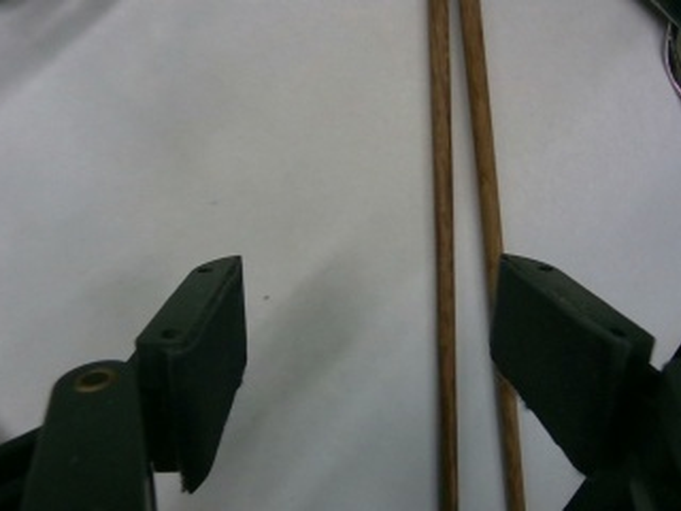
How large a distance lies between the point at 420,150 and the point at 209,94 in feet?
0.235

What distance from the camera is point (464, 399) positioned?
144 mm

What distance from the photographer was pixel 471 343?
147 millimetres

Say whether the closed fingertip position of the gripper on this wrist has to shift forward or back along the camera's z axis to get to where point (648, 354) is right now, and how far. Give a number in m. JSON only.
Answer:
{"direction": "back", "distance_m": 0.045}

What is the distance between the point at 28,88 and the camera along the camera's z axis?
0.143 meters

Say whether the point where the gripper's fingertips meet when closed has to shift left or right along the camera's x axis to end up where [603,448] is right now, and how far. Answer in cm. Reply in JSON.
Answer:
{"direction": "right", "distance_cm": 3.3}

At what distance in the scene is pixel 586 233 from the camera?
6.20 inches

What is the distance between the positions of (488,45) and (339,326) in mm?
112

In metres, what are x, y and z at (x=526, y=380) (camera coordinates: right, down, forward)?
(0.036, 0.024, 0.091)

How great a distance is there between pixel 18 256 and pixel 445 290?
13.0 centimetres

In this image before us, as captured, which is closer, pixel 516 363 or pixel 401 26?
pixel 516 363

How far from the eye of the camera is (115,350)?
0.439ft

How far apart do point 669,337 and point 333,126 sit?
133 millimetres

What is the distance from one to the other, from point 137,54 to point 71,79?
0.073ft

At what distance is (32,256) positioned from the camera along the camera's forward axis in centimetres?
13.5

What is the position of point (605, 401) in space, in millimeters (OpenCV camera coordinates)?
(40, 22, 70)

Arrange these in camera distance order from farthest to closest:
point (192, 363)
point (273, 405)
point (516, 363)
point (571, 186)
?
point (571, 186)
point (273, 405)
point (516, 363)
point (192, 363)

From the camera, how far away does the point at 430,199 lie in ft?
0.501

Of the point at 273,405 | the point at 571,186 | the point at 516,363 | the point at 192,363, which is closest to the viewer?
the point at 192,363

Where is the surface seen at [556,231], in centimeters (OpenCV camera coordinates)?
(7.3, -0.8, 15.6)

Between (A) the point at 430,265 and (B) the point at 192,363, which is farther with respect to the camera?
(A) the point at 430,265

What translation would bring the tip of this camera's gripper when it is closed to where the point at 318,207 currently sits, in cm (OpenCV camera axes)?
(-1.5, -2.3, 3.4)

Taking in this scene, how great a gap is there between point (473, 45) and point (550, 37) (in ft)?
0.102

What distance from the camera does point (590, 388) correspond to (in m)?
0.073

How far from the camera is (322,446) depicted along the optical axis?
13.6 cm

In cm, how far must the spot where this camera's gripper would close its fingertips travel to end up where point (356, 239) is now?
3.6

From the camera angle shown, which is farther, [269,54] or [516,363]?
[269,54]
